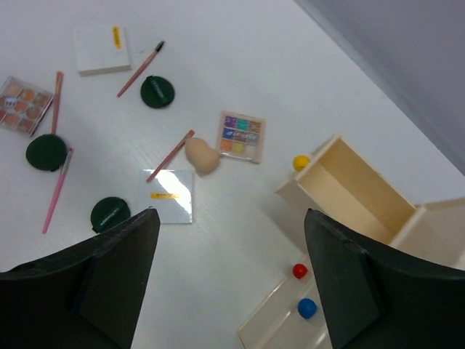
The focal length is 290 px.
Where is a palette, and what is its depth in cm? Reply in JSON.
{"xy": [241, 134], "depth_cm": 44.1}
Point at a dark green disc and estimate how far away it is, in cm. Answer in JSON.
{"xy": [46, 153], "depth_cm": 39.1}
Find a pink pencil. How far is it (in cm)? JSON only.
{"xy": [70, 153], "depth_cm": 40.1}
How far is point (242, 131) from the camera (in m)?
0.443
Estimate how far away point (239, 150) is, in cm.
43.6
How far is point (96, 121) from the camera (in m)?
0.416
